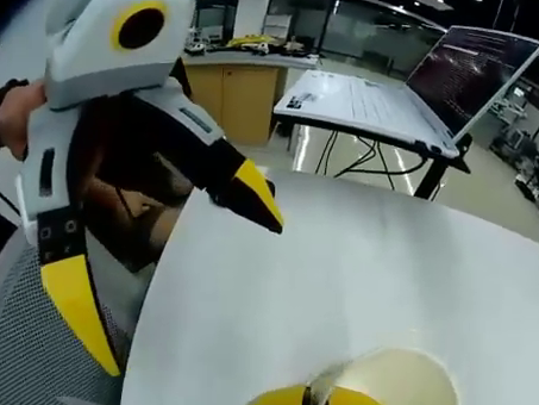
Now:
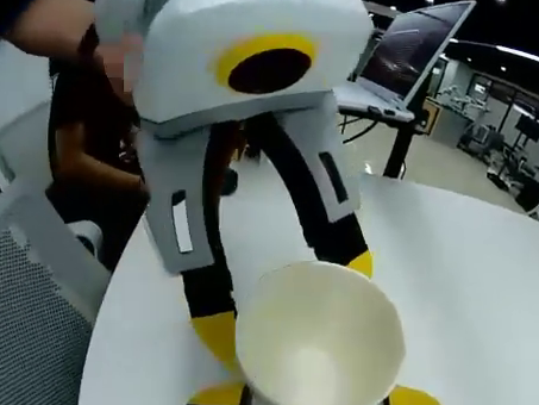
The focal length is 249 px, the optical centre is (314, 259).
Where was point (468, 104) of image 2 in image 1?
[505, 107]
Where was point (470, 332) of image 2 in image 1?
[468, 373]
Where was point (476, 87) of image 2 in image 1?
[515, 90]
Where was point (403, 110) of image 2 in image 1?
[451, 147]
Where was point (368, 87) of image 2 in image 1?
[414, 102]
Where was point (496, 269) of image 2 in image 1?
[507, 309]
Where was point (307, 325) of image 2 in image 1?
hidden
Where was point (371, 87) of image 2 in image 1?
[418, 104]
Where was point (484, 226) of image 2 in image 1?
[505, 260]
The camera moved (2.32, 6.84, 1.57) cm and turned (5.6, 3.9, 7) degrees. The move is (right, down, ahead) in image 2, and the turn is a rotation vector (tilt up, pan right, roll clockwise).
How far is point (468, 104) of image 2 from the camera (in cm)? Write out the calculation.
In image 1: (505, 107)
Lens distortion: too large to triangulate
Depth ≈ 330.3 cm
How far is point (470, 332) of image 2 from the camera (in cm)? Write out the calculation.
In image 1: (468, 373)
Lens distortion: too large to triangulate
Depth ≈ 25.6 cm
